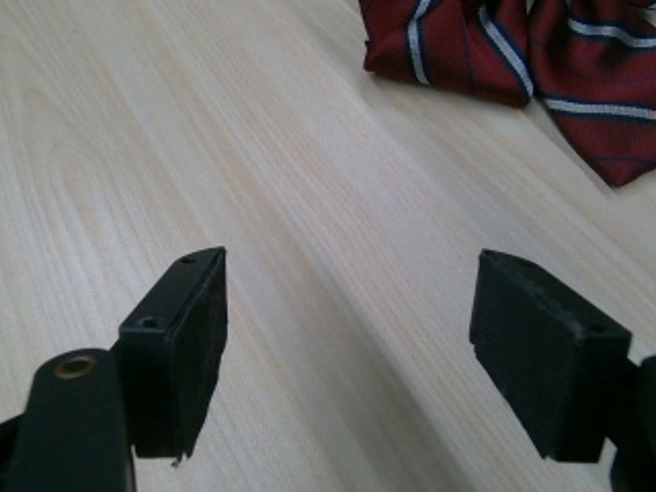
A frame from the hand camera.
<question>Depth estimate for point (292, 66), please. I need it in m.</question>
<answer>0.195 metres</answer>
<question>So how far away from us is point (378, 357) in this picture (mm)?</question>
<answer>152 millimetres</answer>
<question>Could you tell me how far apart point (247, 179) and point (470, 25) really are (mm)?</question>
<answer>104 millimetres</answer>
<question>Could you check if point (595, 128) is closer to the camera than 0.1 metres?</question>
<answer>nope</answer>
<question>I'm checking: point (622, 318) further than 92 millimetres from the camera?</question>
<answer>yep</answer>
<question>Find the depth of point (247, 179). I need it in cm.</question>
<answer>17.8 centimetres</answer>
